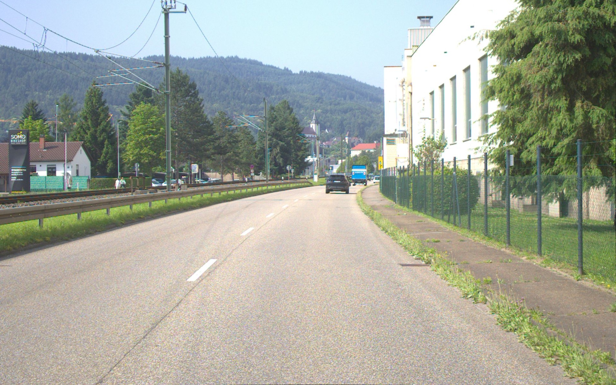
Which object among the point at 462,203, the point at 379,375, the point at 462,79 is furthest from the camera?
the point at 462,79

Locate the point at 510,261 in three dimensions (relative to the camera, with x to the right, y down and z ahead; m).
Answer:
(3.31, 1.17, 17.82)

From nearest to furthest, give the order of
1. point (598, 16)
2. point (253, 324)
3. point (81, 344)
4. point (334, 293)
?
point (81, 344) < point (253, 324) < point (334, 293) < point (598, 16)

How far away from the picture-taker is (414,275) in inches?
668

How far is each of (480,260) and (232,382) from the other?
10852mm

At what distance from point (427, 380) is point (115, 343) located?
10.0 ft

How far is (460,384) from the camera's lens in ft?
26.6

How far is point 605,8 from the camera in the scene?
1783 cm

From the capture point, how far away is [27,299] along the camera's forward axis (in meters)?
13.1

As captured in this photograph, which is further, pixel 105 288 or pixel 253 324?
pixel 105 288

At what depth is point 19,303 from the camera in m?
12.6

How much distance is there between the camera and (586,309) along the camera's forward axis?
11790mm

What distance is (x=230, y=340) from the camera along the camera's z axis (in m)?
10.1

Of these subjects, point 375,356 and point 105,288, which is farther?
point 105,288

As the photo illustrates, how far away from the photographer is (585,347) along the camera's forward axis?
930 centimetres

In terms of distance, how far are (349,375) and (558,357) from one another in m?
1.88

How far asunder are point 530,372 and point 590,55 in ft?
32.3

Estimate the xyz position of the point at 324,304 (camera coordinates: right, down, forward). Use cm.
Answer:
(22, 137, 1304)

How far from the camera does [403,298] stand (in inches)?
550

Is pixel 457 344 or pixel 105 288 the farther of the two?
pixel 105 288

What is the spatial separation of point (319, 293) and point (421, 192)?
95.1 ft

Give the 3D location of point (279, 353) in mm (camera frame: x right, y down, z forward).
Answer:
(-226, 1413, 9488)

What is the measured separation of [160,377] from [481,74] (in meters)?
51.4
